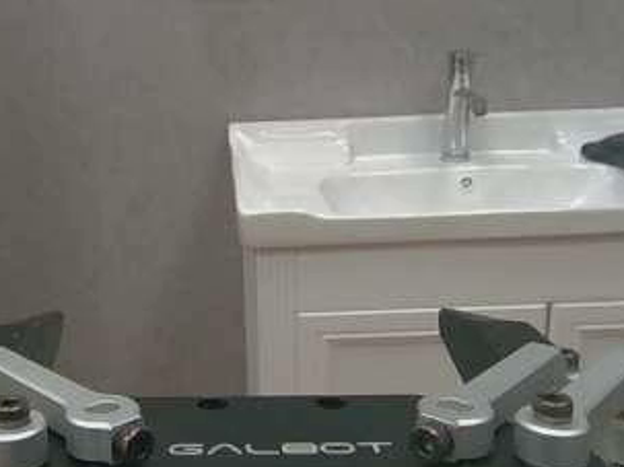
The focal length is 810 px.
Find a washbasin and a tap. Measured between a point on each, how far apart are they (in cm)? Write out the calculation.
Washbasin: pixel (320, 182), depth ≈ 133.3 cm
Tap: pixel (466, 103), depth ≈ 138.5 cm
Gap in the image plane ≈ 28.9 cm
Depth gap = 138.5 - 133.3 = 5.2 cm
Straight-line distance = √(gap in the image plane² + depth gap²) = √(28.9² + 5.2²) = 29.4 cm
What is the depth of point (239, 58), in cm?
145.3
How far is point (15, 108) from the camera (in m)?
1.465
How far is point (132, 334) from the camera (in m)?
1.560
